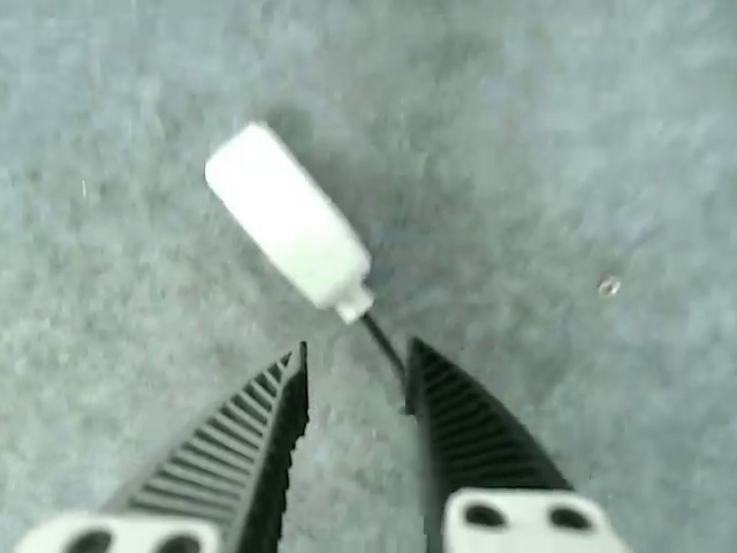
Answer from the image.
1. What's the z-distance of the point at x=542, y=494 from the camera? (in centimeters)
7.7 cm.
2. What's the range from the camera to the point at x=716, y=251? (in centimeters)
Close to 14.4 cm.
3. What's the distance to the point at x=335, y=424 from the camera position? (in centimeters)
Roughly 13.8 cm.
